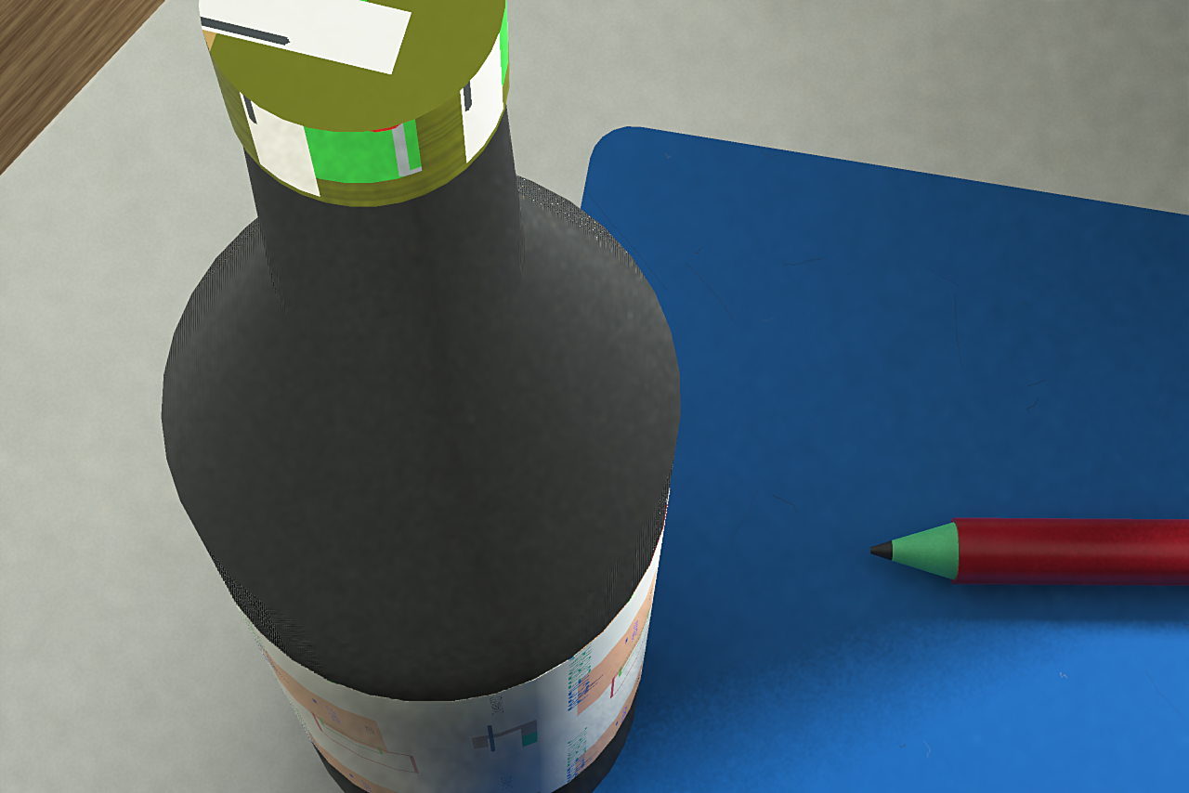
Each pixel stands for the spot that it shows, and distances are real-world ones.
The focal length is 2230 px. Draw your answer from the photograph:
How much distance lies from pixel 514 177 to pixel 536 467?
0.052m

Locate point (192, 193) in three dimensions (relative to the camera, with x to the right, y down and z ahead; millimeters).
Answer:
(-98, -49, 541)

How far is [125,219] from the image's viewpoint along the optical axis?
53.8cm

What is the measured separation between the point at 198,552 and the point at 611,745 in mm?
112

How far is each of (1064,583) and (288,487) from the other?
10.07 inches

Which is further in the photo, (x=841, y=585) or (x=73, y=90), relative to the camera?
(x=73, y=90)

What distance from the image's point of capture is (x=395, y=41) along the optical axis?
0.216 m

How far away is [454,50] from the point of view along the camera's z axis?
216 mm

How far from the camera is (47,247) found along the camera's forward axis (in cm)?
53.5

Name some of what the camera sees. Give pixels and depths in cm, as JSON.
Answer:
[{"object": "bottle", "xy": [422, 409], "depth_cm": 27.7}]

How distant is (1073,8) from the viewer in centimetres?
56.2

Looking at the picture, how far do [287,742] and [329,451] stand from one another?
0.736 ft

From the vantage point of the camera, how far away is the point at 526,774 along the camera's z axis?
0.421 metres

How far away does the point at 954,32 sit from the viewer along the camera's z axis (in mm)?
559

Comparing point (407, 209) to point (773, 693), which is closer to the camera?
point (407, 209)

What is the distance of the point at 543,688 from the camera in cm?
35.8

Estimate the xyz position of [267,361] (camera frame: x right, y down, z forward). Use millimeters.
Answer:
(-42, -4, 283)

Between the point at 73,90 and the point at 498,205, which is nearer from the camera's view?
the point at 498,205
